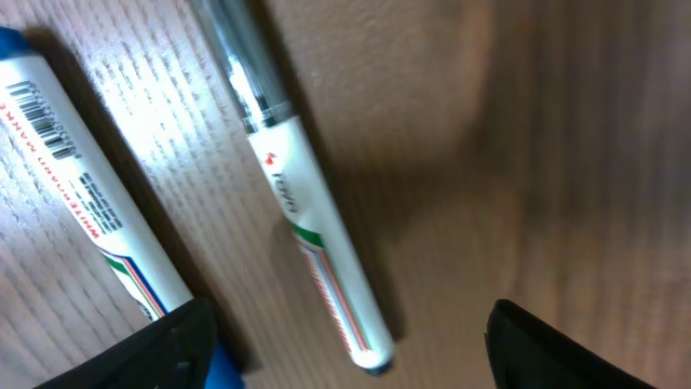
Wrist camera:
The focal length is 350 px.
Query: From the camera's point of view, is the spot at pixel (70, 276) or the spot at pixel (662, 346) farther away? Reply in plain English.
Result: It's the spot at pixel (662, 346).
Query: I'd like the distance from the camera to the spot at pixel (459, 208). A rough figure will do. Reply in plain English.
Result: Somewhere near 13 cm.
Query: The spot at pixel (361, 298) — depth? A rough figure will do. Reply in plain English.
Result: Close to 12 cm.
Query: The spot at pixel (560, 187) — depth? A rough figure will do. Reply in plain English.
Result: The spot at pixel (560, 187) sits about 13 cm away.
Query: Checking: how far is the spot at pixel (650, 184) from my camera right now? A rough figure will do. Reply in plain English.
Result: Estimated at 13 cm.
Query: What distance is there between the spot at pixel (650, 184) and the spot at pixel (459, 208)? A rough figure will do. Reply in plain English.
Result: I get 7 cm.
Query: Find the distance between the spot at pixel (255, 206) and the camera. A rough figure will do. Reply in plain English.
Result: I'd say 12 cm.
